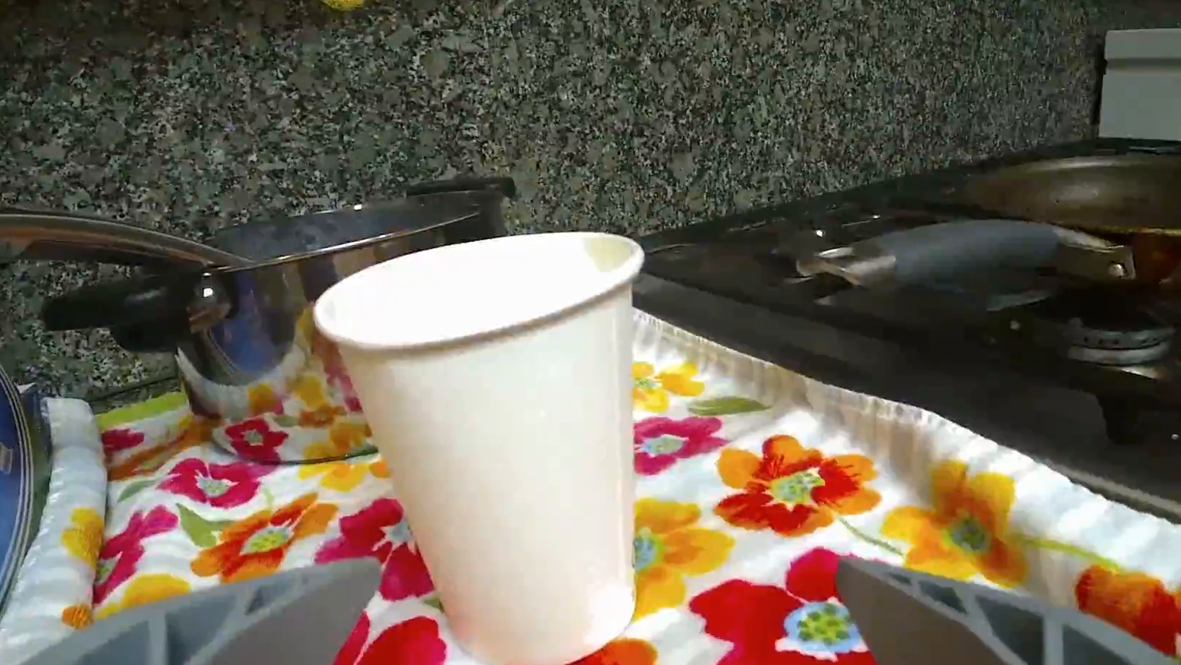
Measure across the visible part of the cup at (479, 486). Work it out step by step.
Real size ~ 12.5 cm
Edge pixels: (479, 241), (479, 659)
Size in pixels = 659 - 241 = 418 px
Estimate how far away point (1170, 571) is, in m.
0.160
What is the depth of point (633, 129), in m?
0.663
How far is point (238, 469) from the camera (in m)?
0.336
